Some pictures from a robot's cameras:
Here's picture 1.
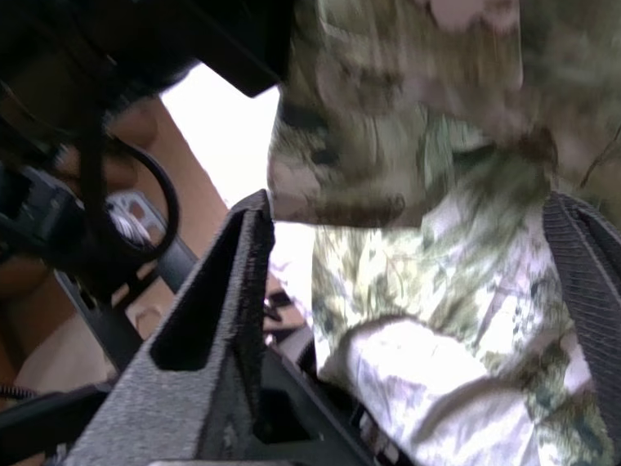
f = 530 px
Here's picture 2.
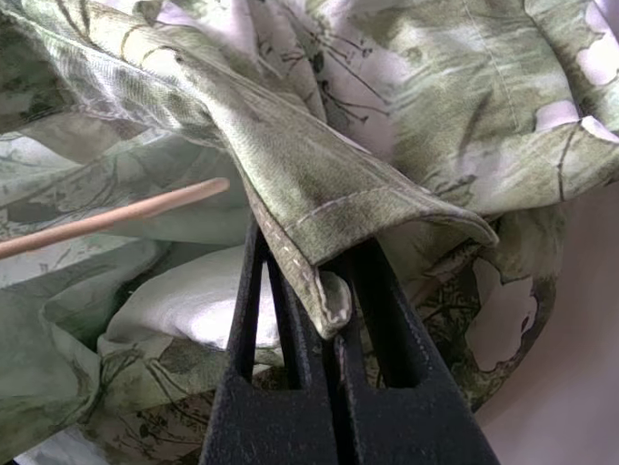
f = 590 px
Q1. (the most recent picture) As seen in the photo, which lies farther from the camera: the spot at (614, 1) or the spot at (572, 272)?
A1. The spot at (572, 272).

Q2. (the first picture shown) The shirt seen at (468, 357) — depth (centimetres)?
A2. 45.7 centimetres.

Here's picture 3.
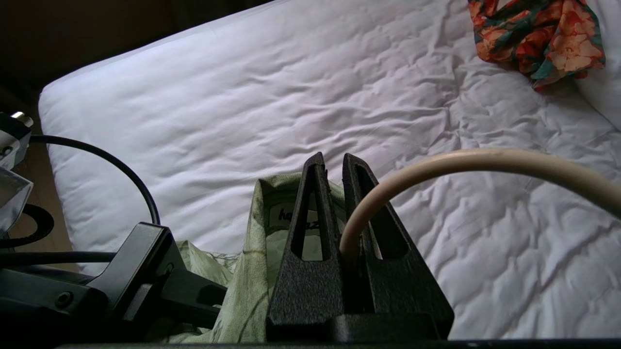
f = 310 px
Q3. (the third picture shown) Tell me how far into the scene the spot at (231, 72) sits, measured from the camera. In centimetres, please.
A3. 65.6 centimetres.

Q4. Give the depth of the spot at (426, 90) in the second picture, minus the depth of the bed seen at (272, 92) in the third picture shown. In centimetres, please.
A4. -42.1 centimetres.

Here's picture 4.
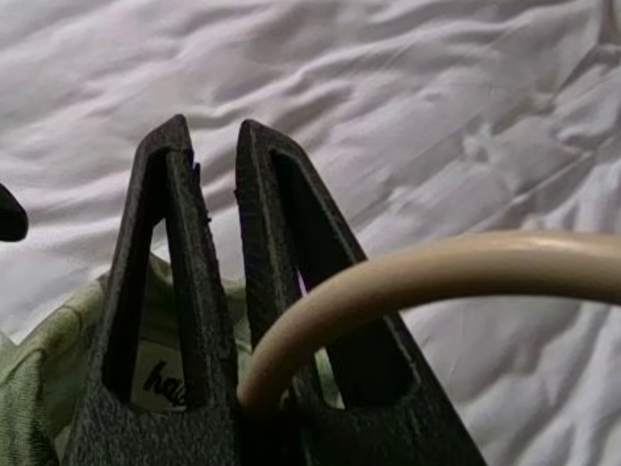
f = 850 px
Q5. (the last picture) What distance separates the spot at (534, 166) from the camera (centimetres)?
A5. 61.6 centimetres.

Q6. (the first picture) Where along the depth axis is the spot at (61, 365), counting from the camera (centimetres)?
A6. 167.5 centimetres.

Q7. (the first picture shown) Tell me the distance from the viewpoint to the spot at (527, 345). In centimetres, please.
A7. 42.6 centimetres.

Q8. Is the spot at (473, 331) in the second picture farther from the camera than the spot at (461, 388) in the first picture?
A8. No.

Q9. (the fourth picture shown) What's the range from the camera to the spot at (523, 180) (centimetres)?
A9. 61.1 centimetres.

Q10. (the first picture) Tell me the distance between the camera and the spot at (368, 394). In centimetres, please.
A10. 52.4 centimetres.

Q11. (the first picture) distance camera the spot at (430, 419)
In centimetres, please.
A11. 47.3 centimetres.

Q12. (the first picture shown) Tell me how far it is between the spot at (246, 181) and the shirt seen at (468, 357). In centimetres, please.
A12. 32.6 centimetres.

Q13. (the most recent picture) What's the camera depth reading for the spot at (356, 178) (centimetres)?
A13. 59.3 centimetres.

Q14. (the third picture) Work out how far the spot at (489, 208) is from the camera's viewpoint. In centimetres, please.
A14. 57.0 centimetres.

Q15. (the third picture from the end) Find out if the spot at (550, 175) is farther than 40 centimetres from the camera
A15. No.

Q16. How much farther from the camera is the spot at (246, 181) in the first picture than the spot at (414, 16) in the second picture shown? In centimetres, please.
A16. 39.5 centimetres.

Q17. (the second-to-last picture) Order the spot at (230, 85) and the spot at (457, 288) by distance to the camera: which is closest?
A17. The spot at (457, 288).

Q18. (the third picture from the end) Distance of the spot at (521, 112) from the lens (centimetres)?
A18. 21.6 centimetres.

